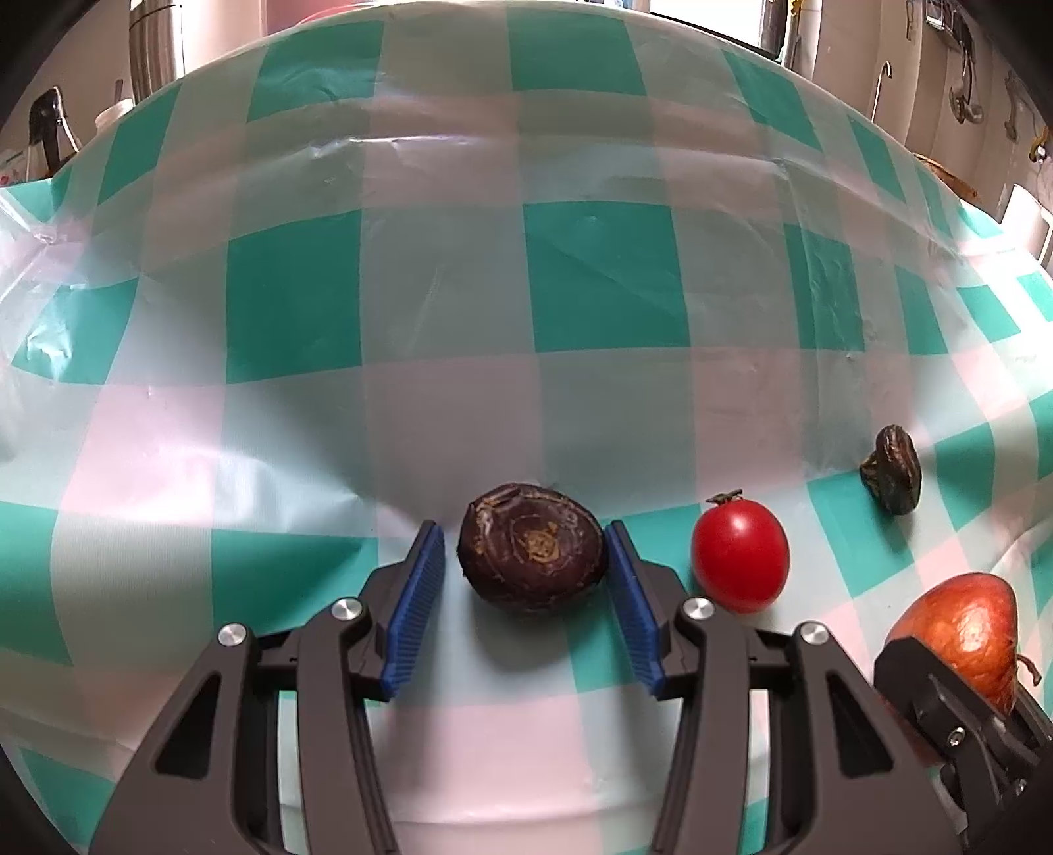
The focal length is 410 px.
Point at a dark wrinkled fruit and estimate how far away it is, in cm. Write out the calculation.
Position in the image: (528, 547)
Endpoints: (460, 536), (605, 563)
Apparent span = √((605 − 460)² + (563 − 536)²) = 147 px
Actual span ≈ 4.0 cm
Distance from the camera = focal length × actual span / apparent span = 410 × 4.0 / 147 = 11.2 cm
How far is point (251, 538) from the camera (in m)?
0.099
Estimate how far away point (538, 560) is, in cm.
10.0
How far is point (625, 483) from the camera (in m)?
0.133
